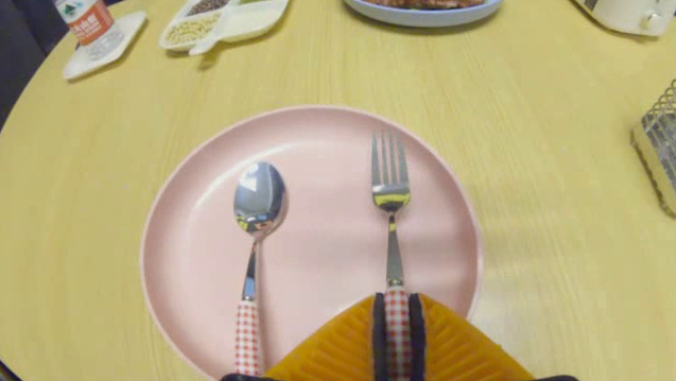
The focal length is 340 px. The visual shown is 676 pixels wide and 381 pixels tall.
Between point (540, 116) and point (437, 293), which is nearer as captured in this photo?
point (437, 293)

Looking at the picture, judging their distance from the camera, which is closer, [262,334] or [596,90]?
[262,334]

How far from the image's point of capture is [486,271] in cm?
18.6

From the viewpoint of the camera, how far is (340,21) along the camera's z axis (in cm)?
31.7

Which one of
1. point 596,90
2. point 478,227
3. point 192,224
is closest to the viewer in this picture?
point 478,227

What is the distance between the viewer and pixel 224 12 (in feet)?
1.087

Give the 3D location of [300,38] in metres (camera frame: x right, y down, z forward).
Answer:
(-0.044, -0.170, 0.309)

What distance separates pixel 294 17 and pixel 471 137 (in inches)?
9.86

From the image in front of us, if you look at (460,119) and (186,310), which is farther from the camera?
(460,119)

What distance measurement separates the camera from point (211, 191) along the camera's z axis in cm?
22.2

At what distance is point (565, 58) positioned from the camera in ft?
0.845

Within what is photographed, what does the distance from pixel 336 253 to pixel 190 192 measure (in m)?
0.107

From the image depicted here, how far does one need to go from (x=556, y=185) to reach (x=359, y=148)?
5.55 inches

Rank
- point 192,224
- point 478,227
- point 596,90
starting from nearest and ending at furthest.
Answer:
point 478,227, point 192,224, point 596,90

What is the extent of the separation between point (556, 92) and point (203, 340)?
0.340 meters

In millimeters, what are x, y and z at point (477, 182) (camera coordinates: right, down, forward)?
(92, -5, 215)

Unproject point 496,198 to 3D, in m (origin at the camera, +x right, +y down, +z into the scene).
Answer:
(0.102, 0.008, 0.207)

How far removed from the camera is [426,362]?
93mm

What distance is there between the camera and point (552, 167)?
0.210 metres

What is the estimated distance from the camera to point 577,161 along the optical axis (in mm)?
208

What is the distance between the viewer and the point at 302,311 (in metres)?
0.183

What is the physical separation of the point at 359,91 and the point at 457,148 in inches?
3.78

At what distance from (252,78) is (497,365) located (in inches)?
11.76
